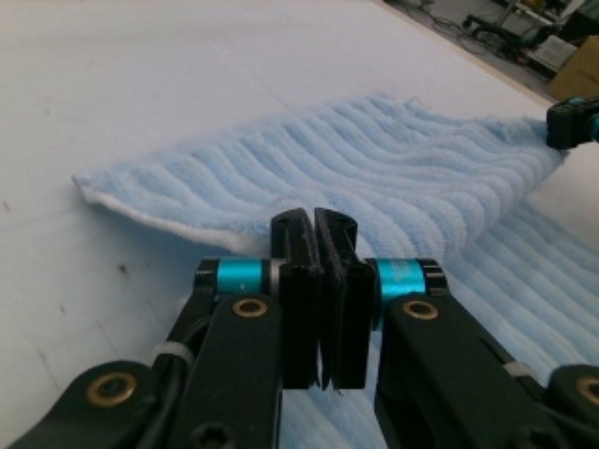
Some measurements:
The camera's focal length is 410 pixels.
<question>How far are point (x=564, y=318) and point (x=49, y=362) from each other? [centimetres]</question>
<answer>24.8</answer>
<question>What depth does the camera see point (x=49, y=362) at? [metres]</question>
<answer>0.128</answer>
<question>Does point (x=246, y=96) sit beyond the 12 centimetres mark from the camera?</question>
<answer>Yes.</answer>
